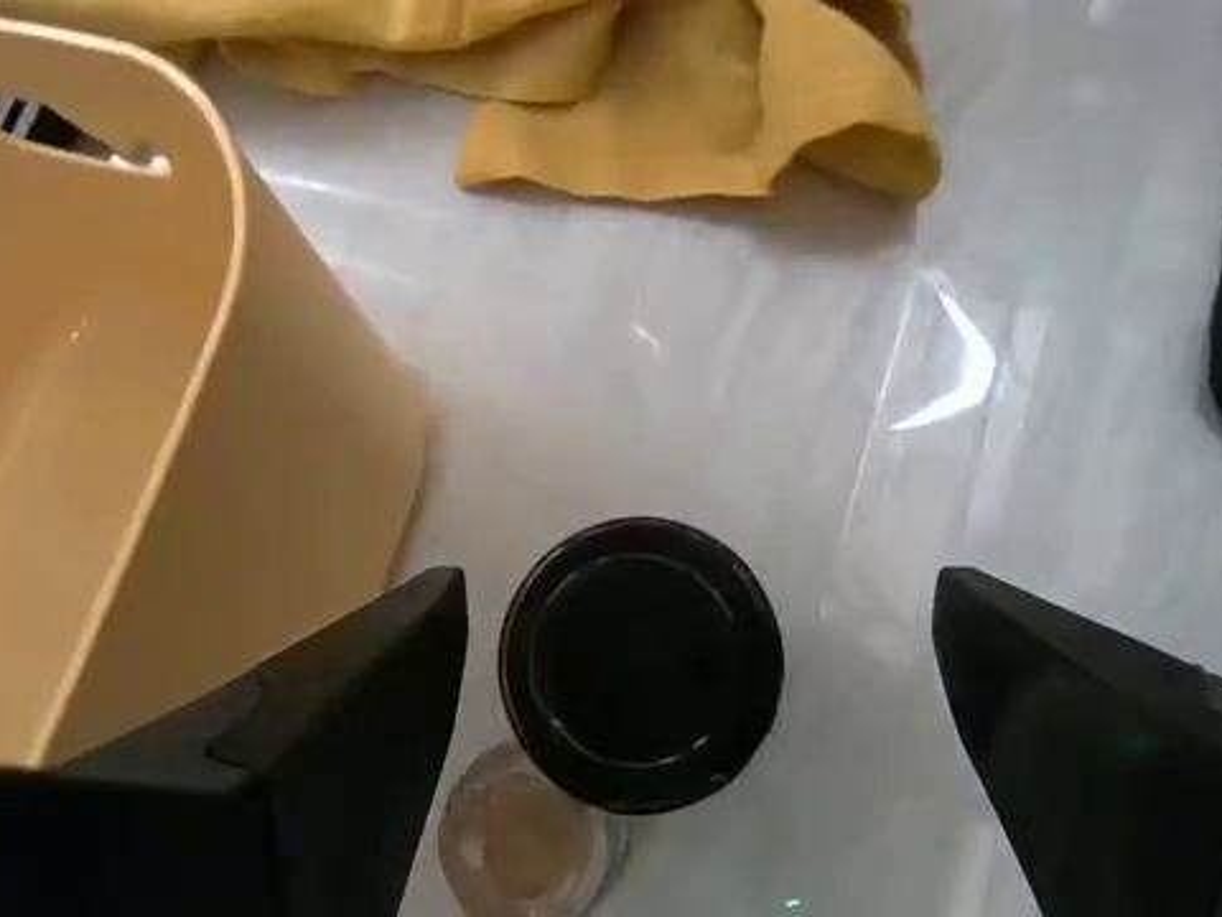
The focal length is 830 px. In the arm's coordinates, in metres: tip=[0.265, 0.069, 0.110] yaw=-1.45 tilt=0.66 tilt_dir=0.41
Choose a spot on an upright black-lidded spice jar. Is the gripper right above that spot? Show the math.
Upright black-lidded spice jar: pixel (642, 668)
Where the gripper would land: (725, 621)
Error right in the picture ~ -0.012 m
Error up in the picture ~ -0.007 m
Picture right, in the arm's axes = (cos(yaw), sin(yaw)) = (cos(-1.45), sin(-1.45)) = (0.121, -0.993)
Picture up, in the arm's axes = (-sin(yaw), cos(yaw)) = (0.993, 0.121)
Move = error right * picture right + error up * picture up = -0.012 * (0.121, -0.993) + (-0.007) * (0.993, 0.121) = (-0.008, 0.011) m
Target = tip + move = (0.265, 0.069) + (-0.008, 0.011) = (0.257, 0.080) m
Length of the move = sqrt((-0.008)**2 + 0.011**2) = 0.014 m
Lined up (within 0.02 m)? 0.014 < 0.02, so yes
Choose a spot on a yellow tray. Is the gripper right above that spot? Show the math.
Yellow tray: pixel (21, 436)
Where the gripper would land: (725, 621)
Error right in the picture ~ -0.243 m
Error up in the picture ~ 0.073 m
Picture right, in the arm's axes = (cos(yaw), sin(yaw)) = (cos(-1.45), sin(-1.45)) = (0.121, -0.993)
Picture up, in the arm's axes = (-sin(yaw), cos(yaw)) = (0.993, 0.121)
Move = error right * picture right + error up * picture up = -0.243 * (0.121, -0.993) + 0.073 * (0.993, 0.121) = (0.043, 0.250) m
Target = tip + move = (0.265, 0.069) + (0.043, 0.250) = (0.308, 0.319) m
Length of the move = sqrt(0.043**2 + 0.250**2) = 0.254 m
Lined up (within 0.02 m)? 0.254 >= 0.02, so no
